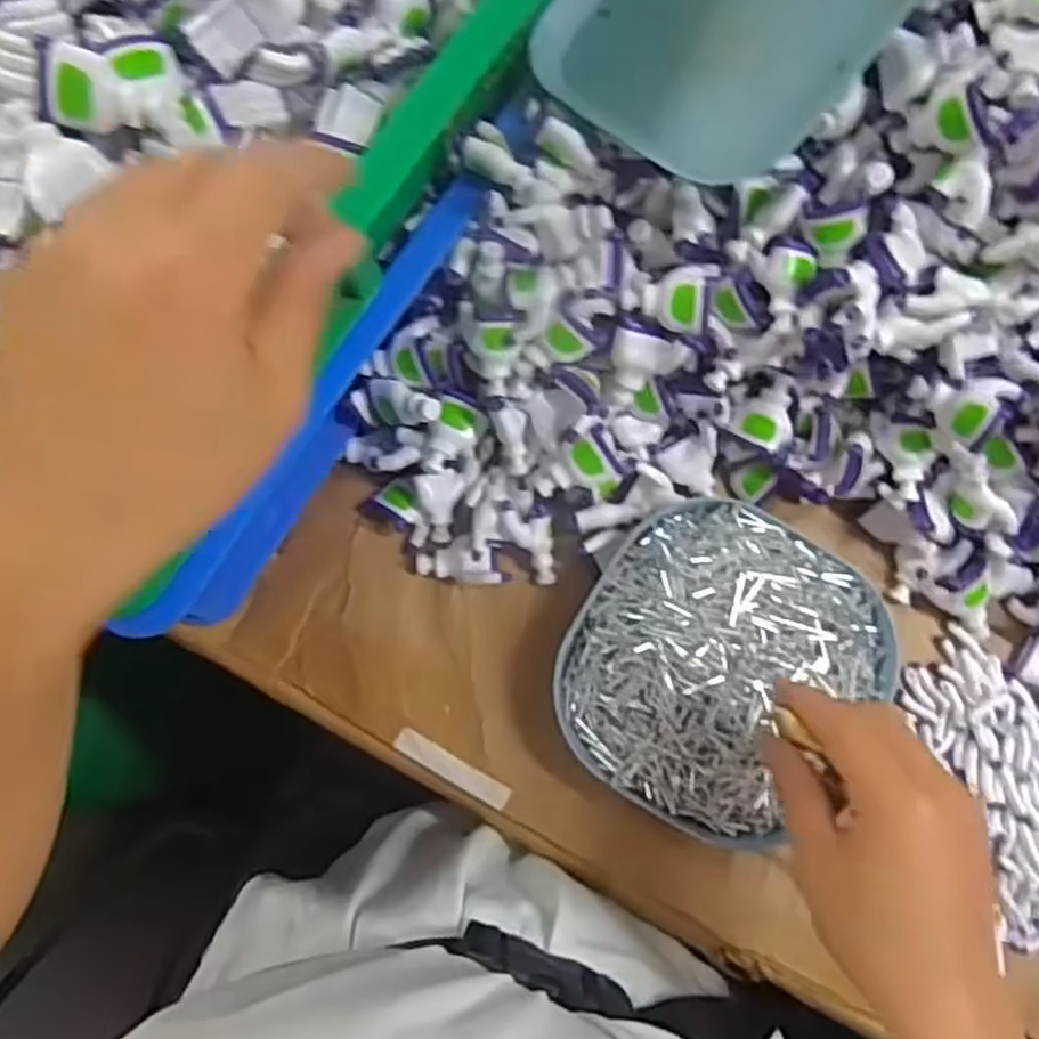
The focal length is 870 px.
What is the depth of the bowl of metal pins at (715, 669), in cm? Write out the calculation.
Endpoints: (806, 538), (637, 807)
Real span ≈ 14.7 cm
Span in the image = √((806 - 637)² + (807 - 538)²) = 318 px
Depth = focal length · real span / span in the image = 870 · 14.7 / 318 = 40.2 cm
